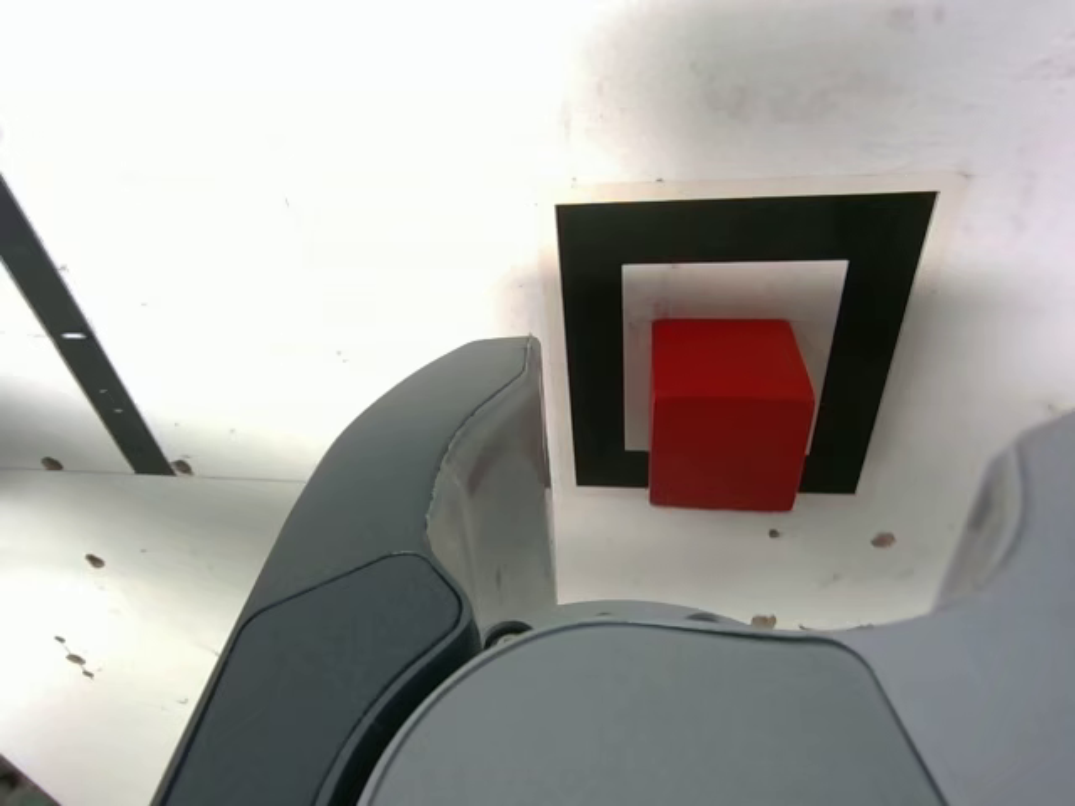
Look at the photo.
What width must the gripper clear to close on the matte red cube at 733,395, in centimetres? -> 4.0 centimetres
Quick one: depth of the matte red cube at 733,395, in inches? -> 6.5 inches
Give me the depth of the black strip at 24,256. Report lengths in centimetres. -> 21.7 centimetres
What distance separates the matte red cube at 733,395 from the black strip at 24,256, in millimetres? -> 232 millimetres
